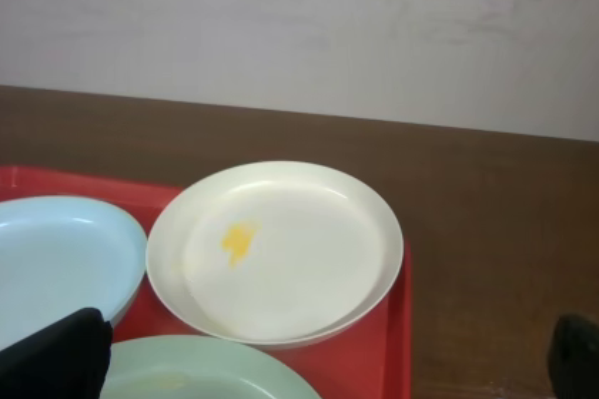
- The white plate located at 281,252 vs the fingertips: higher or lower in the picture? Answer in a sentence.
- In the picture, the white plate located at 281,252 appears higher than the fingertips.
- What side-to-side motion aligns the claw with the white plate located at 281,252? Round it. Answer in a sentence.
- Lining my fingers up with the white plate located at 281,252 takes a sideways move of 4 centimetres left.
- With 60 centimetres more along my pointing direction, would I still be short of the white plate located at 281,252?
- No
